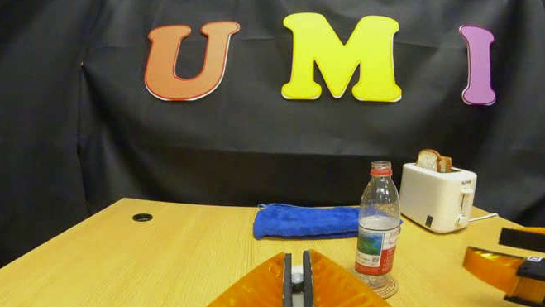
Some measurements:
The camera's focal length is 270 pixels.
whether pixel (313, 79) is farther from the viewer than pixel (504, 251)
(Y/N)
Y.

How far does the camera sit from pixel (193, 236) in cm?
About 52.2 cm.

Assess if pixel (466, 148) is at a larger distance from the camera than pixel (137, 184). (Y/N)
N.

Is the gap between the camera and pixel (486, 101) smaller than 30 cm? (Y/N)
N.

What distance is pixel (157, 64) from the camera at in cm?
About 74.2 cm.

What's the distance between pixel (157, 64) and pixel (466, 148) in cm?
About 101.9 cm.

